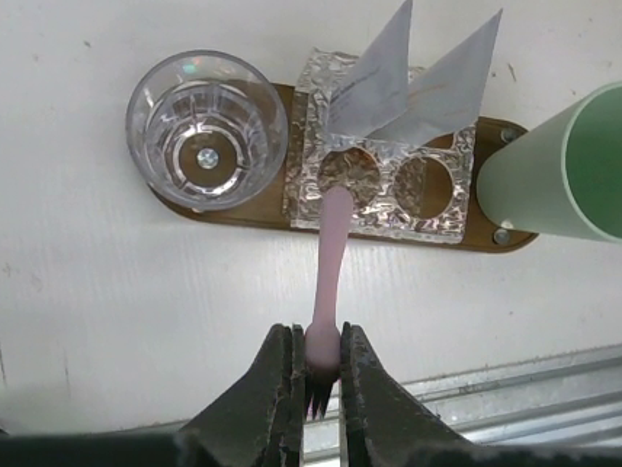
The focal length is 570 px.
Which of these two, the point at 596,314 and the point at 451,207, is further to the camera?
the point at 596,314

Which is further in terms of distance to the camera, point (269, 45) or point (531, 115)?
point (531, 115)

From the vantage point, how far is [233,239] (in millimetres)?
416

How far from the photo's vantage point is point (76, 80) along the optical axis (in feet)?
1.322

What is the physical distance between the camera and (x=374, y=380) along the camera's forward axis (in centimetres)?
10.1

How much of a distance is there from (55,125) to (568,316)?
0.418 m

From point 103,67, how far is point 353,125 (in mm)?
204

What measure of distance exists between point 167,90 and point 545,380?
0.366m

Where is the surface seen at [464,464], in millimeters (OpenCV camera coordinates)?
(9, 14, 32)

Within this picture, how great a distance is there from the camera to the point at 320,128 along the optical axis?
32.3 cm

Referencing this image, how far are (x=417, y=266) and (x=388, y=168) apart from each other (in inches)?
5.24

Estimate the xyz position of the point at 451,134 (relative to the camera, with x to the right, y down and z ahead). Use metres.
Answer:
(0.082, -0.057, 0.336)

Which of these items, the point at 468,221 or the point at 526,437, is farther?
the point at 526,437

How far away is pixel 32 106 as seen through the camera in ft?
1.303

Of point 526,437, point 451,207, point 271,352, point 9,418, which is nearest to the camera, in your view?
point 271,352

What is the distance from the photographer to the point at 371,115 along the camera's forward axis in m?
0.283

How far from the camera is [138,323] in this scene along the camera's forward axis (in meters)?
0.403

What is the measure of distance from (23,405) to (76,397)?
3.5 cm

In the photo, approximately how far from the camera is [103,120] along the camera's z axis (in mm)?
405

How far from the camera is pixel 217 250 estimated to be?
41.4 cm

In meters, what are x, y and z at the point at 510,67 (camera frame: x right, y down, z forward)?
(0.160, -0.132, 0.460)

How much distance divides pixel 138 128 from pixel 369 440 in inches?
10.49

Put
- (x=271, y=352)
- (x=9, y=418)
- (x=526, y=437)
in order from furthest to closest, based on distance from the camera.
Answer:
(x=526, y=437), (x=9, y=418), (x=271, y=352)
